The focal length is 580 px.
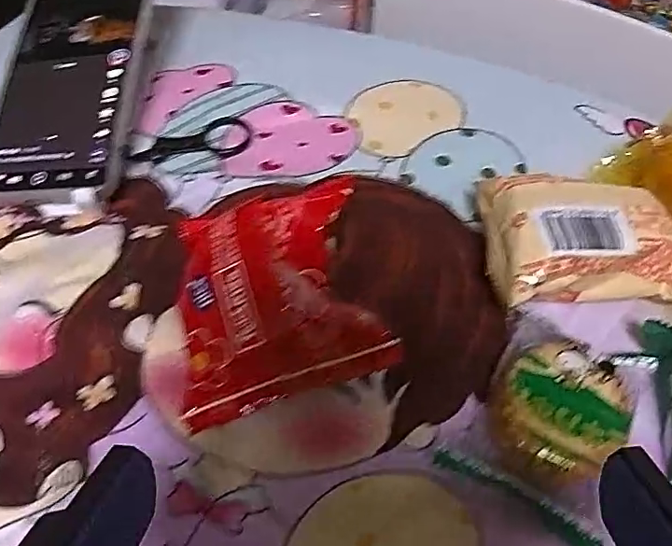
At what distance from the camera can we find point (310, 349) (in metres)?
0.173

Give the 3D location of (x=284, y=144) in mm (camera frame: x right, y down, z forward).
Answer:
(-25, -62, 273)

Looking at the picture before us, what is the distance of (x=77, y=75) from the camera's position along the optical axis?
0.254 metres

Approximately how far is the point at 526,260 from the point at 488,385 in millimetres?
47

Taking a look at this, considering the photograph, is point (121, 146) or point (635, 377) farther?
point (121, 146)

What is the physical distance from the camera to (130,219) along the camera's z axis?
0.240 m

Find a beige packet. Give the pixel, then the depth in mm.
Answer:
(582,236), 197 mm

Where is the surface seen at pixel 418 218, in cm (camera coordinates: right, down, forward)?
(3.5, -2.3, 24.5)

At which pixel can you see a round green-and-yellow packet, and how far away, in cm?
[559, 399], 17.9 cm

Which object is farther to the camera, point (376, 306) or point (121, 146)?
point (121, 146)

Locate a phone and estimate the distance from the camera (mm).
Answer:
[74, 68], 255 mm

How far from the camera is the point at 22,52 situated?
259 millimetres

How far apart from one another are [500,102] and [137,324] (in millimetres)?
219

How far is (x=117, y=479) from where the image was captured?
0.093 metres

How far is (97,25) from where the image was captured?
0.262 meters

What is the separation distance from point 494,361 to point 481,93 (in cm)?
16.5

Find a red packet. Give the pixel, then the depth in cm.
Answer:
[274, 306], 17.5 cm

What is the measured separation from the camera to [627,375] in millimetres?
204

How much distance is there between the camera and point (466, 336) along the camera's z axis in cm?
21.3

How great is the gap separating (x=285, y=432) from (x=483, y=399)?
71 millimetres

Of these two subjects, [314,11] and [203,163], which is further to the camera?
[314,11]
